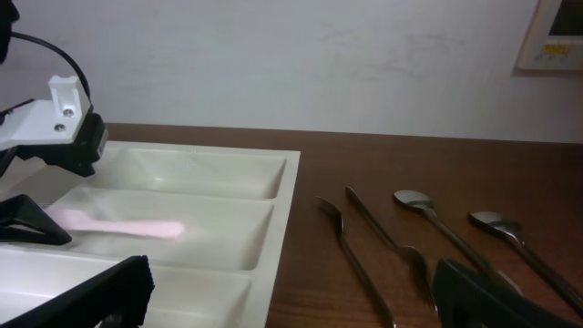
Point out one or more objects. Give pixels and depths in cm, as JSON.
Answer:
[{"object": "fork", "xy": [353, 260], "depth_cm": 31.8}]

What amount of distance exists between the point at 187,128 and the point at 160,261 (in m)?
0.377

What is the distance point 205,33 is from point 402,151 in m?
0.424

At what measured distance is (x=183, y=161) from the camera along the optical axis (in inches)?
17.22

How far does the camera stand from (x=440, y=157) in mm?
524

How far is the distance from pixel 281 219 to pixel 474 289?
0.231m

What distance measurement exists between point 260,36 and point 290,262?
406mm

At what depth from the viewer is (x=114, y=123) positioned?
659mm

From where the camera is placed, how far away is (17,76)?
0.633 metres

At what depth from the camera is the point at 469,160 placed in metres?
0.511

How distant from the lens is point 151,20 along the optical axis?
0.547 metres

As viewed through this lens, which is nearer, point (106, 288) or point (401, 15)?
point (106, 288)

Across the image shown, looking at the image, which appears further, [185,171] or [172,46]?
[172,46]

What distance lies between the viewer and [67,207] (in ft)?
1.126

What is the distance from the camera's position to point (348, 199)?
1.362ft

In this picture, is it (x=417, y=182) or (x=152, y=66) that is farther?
(x=152, y=66)

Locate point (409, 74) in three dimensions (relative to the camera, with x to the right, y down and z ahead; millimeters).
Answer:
(219, -161, 534)

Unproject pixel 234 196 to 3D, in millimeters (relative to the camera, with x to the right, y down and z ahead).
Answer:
(-77, 48, 421)
